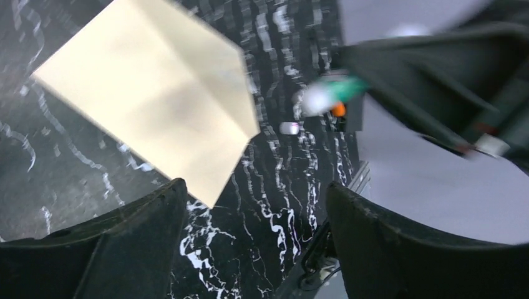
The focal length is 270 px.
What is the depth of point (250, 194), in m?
0.395
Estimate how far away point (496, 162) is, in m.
0.587
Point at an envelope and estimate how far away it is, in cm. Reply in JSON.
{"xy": [146, 71], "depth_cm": 26.1}
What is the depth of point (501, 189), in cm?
60.7
